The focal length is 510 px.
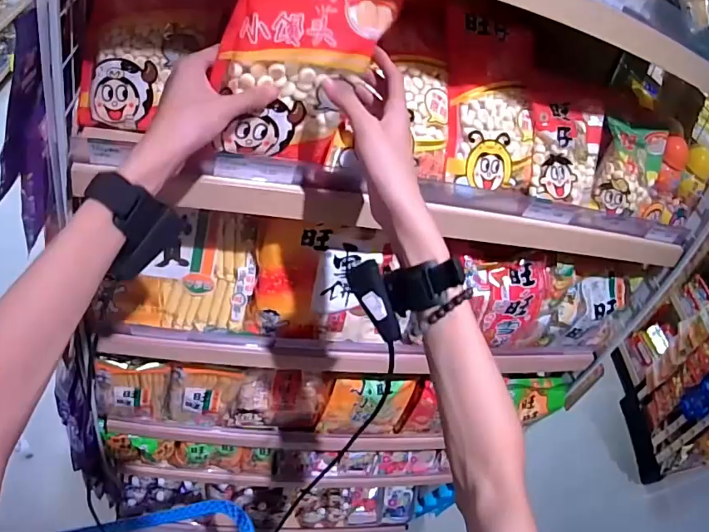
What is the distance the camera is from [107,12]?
1.424 feet

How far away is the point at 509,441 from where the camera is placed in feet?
1.24

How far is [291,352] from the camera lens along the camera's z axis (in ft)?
2.41

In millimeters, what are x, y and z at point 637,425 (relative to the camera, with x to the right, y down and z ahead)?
(1346, 711, 2010)

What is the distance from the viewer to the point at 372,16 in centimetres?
40.4

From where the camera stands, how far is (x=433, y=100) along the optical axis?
53.3 centimetres

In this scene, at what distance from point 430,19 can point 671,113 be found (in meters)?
0.51

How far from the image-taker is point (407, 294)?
0.41m

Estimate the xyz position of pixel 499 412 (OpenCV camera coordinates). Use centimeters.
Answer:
(12.0, 11.4, 38.5)

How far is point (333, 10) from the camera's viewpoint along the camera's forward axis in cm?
38.8

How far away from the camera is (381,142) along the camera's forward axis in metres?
0.39

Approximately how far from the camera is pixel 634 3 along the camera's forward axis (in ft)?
1.39

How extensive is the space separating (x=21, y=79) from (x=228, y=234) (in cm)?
33.8

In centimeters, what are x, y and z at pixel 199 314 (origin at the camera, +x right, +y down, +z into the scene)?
(-20.9, 6.7, 67.4)

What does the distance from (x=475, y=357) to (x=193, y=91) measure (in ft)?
0.99

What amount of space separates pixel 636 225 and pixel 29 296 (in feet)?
2.40
